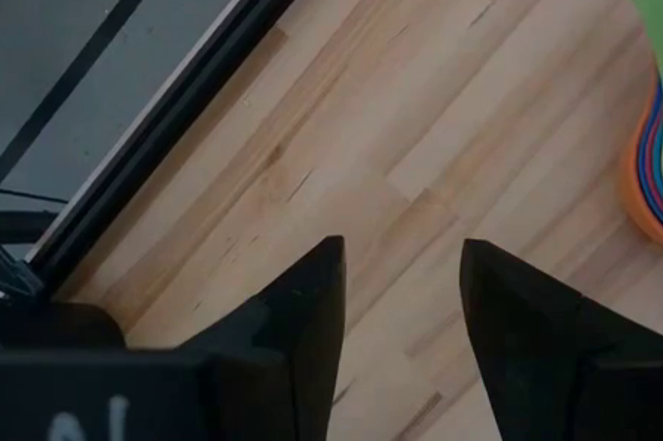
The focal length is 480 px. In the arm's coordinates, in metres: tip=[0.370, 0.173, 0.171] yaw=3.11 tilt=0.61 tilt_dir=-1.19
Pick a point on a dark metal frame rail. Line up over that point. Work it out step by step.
Dark metal frame rail: pixel (198, 83)
Where the gripper would land: (469, 271)
Offset right in the image ≈ -0.171 m
Offset up in the image ≈ 0.125 m
Image right, in the arm's axes = (cos(yaw), sin(yaw)) = (cos(3.11), sin(3.11)) = (-1.000, 0.032)
Image up, in the arm's axes = (-sin(yaw), cos(yaw)) = (-0.032, -1.000)
Move = offset right · image right + offset up · image up = -0.171 · (-1.000, 0.032) + 0.125 · (-0.032, -1.000) = (0.167, -0.130) m
New position = tip + move = (0.370, 0.173) + (0.167, -0.130) = (0.537, 0.043) m
Distance to move = √(0.167² + (-0.130)²) = 0.212 m
Lined up to begin with (within 0.02 m)? 0.212 ≥ 0.02, so no
